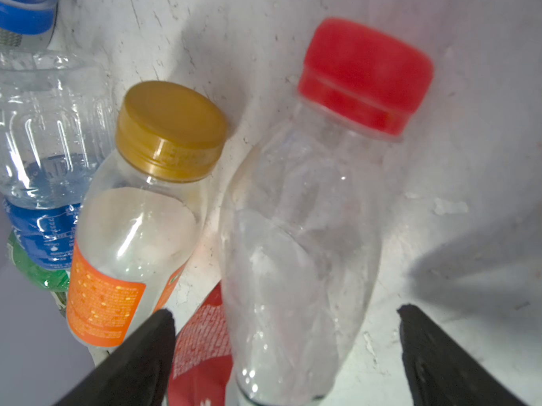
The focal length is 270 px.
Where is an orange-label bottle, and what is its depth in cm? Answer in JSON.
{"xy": [102, 299], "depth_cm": 13.1}
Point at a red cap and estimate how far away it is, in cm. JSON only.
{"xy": [360, 79], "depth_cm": 5.9}
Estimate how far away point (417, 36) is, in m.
0.07
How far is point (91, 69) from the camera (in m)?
0.16
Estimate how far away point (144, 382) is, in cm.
7.9
